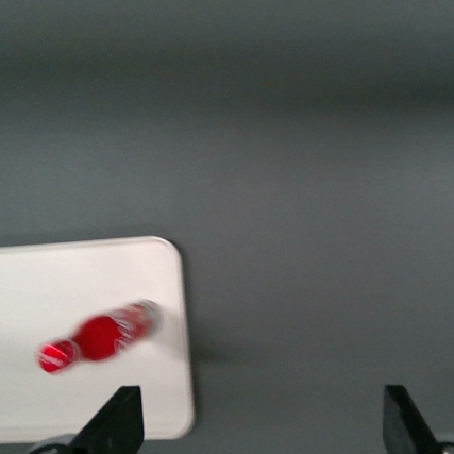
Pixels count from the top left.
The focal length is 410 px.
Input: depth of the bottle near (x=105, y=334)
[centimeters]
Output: Its depth is about 39.9 centimeters.
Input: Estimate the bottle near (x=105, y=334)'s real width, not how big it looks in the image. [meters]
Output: 0.043 meters or so.
